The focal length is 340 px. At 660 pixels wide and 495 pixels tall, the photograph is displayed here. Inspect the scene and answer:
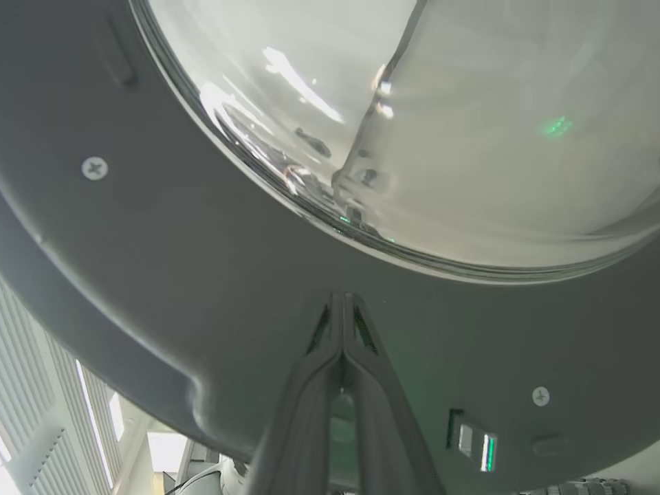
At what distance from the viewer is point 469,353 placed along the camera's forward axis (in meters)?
0.113

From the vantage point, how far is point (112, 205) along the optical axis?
96 mm

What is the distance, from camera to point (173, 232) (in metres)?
0.099

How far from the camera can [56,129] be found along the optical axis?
0.300 feet

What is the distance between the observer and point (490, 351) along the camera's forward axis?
0.372ft

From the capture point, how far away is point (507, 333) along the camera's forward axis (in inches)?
4.50

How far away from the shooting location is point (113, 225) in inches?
3.71

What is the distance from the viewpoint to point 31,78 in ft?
0.302

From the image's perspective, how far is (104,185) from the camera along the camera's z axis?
9.6 cm
